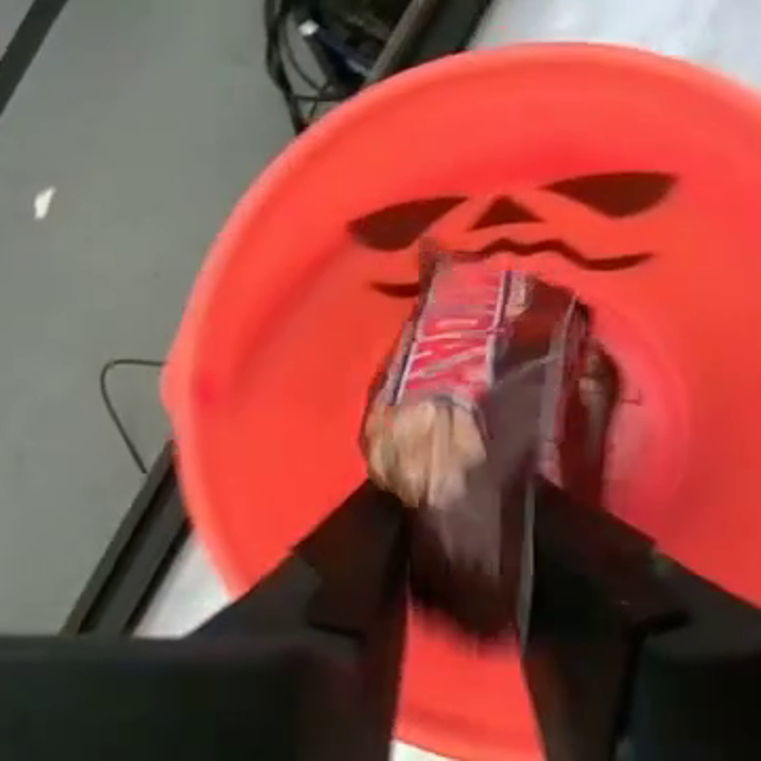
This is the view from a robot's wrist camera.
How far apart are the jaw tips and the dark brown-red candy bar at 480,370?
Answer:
Roughly 1.1 inches.
